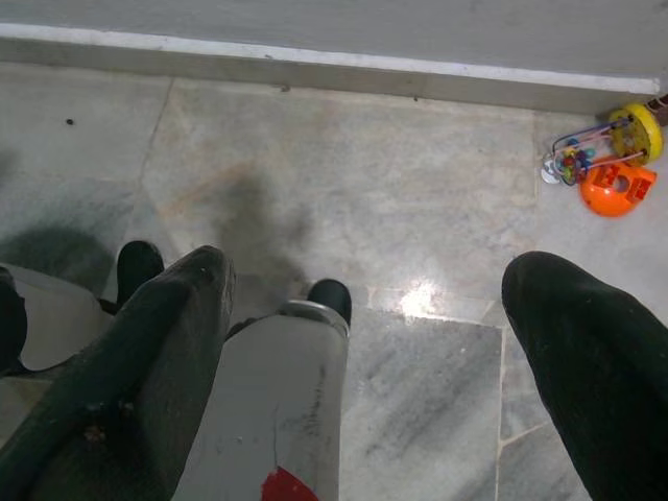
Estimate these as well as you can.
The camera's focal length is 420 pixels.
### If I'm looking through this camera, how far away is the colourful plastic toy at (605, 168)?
~61.1 centimeters

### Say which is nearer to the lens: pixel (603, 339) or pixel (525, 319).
pixel (603, 339)

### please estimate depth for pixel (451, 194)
~63.9 centimeters

